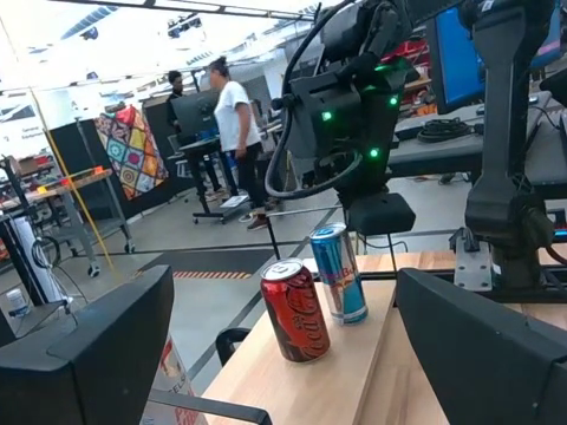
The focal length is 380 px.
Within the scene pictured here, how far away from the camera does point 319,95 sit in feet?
1.216

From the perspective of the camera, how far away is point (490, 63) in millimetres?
511

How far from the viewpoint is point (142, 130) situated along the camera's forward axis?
5.411 meters

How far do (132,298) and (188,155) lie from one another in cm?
436.5

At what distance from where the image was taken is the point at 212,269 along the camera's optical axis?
324.2cm

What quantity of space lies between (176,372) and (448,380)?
1.033ft

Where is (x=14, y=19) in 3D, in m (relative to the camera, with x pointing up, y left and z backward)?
(2.427, 3.369, -4.500)

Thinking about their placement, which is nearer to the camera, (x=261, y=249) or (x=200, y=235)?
(x=261, y=249)

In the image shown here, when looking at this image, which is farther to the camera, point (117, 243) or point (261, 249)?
point (117, 243)

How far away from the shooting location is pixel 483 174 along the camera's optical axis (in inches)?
21.51

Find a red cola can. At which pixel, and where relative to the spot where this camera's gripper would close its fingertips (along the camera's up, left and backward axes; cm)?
(292, 309), offset (-9.6, -0.9, -34.9)

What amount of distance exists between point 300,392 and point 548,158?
31.81 inches

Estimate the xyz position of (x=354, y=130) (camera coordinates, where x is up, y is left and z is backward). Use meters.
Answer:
(0.083, -0.071, -0.393)

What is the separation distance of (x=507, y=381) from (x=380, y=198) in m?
0.367

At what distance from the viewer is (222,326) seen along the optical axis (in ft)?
7.764

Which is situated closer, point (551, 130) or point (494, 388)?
point (494, 388)

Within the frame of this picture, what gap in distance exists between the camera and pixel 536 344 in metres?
0.066

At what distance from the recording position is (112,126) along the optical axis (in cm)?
515.9
